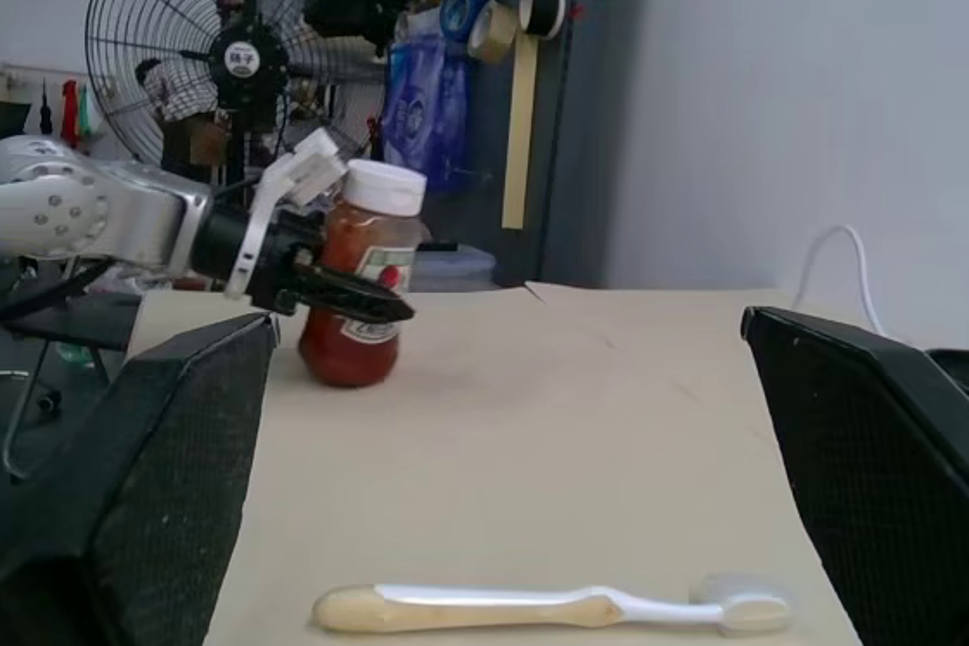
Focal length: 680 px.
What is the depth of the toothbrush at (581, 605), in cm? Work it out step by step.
Real size ≈ 18.7 cm
Opposite edges: (315, 605), (789, 605)
Apparent size = 789 - 315 = 474 px
Depth = focal length × real size / apparent size = 680 × 18.7 / 474 = 26.8 cm
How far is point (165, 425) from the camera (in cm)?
6.6
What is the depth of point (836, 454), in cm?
7.7
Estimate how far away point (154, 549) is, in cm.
6.3
